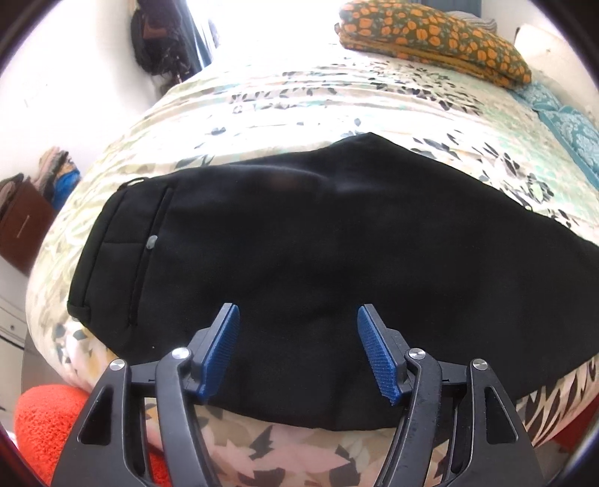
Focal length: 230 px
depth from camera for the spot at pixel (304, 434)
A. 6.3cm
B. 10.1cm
B.

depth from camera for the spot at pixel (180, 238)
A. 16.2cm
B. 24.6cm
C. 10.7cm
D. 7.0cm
A.

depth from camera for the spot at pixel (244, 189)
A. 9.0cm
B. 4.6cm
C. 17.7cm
C.

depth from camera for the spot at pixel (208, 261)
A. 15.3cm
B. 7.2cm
A.

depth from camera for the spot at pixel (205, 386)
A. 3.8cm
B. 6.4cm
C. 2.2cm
B.

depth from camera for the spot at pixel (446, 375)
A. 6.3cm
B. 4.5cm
A.

